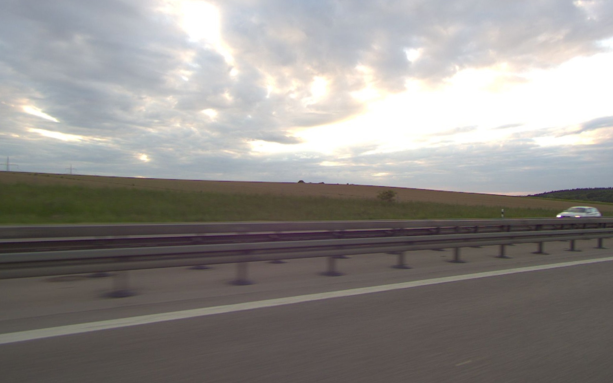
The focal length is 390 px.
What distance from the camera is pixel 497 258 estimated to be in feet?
34.8

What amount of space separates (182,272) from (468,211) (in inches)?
1452

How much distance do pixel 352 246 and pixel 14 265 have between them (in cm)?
560

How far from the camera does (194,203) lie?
91.7 ft

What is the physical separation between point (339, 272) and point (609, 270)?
631cm

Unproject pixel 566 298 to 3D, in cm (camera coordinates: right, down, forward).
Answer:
(408, 162, 611)

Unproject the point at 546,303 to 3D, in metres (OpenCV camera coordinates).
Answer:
(3.56, 1.59, 5.77)

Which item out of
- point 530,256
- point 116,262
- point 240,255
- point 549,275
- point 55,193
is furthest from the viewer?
point 55,193

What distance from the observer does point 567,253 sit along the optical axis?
11913mm

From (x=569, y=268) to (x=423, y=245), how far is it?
132 inches

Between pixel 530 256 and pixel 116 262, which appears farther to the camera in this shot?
pixel 530 256

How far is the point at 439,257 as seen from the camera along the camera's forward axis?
35.1 ft

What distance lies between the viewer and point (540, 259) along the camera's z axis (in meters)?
10.5

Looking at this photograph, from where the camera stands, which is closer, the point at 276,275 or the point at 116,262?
the point at 116,262

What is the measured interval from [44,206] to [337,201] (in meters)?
24.3

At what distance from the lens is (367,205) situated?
38921 mm

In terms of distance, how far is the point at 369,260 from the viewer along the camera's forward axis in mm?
10133

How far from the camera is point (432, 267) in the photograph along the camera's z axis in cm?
896

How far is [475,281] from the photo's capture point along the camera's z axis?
7194mm

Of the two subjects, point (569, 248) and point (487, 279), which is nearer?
point (487, 279)

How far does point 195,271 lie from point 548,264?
835 centimetres

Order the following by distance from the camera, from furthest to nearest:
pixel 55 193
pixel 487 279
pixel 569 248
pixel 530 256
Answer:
pixel 55 193 > pixel 569 248 > pixel 530 256 > pixel 487 279

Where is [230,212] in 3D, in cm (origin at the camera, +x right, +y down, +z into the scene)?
(-537, 142, 2705)
